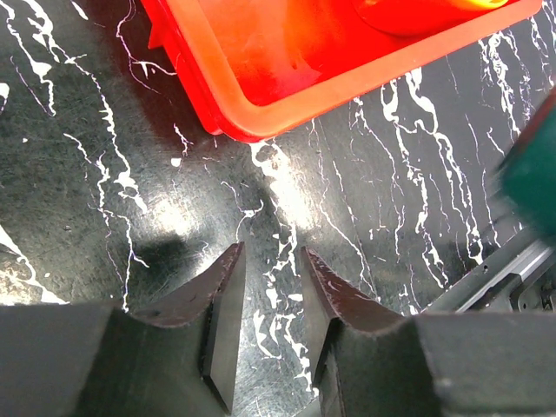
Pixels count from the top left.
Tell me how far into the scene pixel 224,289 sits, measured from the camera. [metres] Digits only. 0.093
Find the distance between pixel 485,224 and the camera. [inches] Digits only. 13.9
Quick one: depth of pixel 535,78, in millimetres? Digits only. 403
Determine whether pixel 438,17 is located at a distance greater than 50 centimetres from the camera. no
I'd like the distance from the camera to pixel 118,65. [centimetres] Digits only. 19.3
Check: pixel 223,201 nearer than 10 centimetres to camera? no
